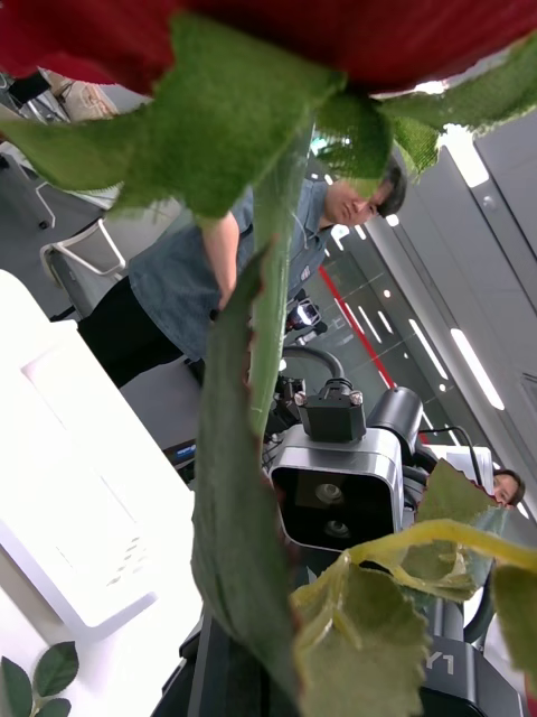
(1) Along the viewing direction, how far away is point (56,85), in m? Answer in a sentence.
Solution: The range from the camera to point (56,85) is 2.14 metres.
(2) Please determine how far apart point (498,244) and point (348,312) are. (in m) Answer in a sentence.
Solution: The straight-line distance between point (498,244) and point (348,312) is 2.26 metres.
(3) Identify the one closer to the camera: point (499,303) or point (19,469). Answer in a sentence.
Solution: Checking point (499,303) against point (19,469), the one with less depth is point (19,469).
(4) How far is point (348,312) beyond point (439,176) as seen from the camera, in m? Answer in a sentence.
Solution: Measured from the camera, point (348,312) sits behind point (439,176) by 1.87 metres.
(5) Where along the depth axis is point (388,314), counting from the camera, in m? Answer in a sentence.
Solution: The estimated depth of point (388,314) from the camera is 5.34 metres.
(6) Would point (498,244) be more than 1 metre from the camera in this shot?
Solution: Yep
